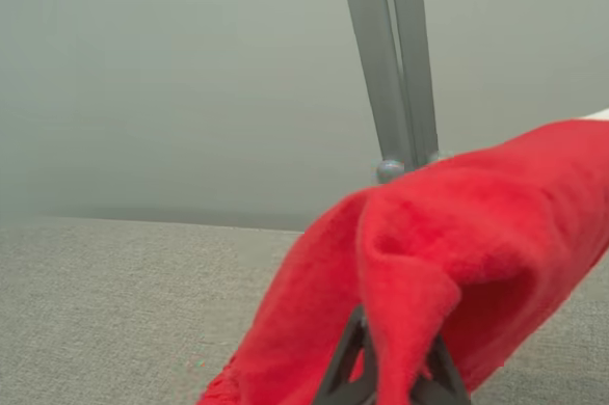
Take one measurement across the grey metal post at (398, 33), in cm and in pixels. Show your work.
True size ≈ 6.8 cm
Edges: (356, 41), (426, 28)
Size in the image = √((426 − 356)² + (41 − 28)²) = 71 px
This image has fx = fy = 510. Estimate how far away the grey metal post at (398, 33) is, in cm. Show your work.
Depth = focal length × true size ÷ size in the image = 510 × 6.8 ÷ 71 = 48.8 cm
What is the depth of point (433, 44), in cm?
48.4
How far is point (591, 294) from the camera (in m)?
0.300
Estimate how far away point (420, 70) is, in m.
0.508
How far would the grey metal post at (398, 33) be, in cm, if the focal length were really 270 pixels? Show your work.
Depth = focal length × true size ÷ size in the image = 270 × 6.8 ÷ 71 = 25.9 cm
